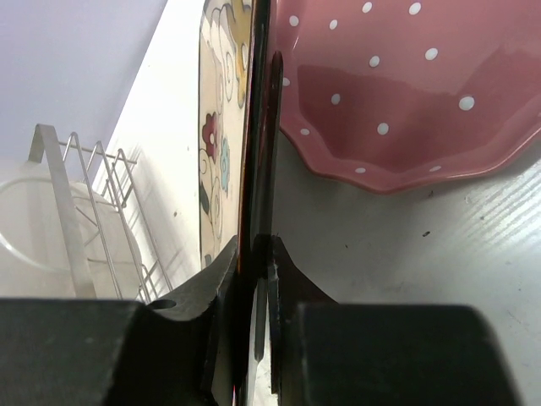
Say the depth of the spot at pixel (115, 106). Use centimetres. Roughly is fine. 49 cm
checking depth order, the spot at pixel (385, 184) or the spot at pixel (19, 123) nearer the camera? the spot at pixel (385, 184)
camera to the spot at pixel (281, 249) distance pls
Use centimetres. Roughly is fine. 13 cm
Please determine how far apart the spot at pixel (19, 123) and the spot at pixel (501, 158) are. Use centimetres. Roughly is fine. 53 cm
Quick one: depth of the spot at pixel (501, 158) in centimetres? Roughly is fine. 14 cm
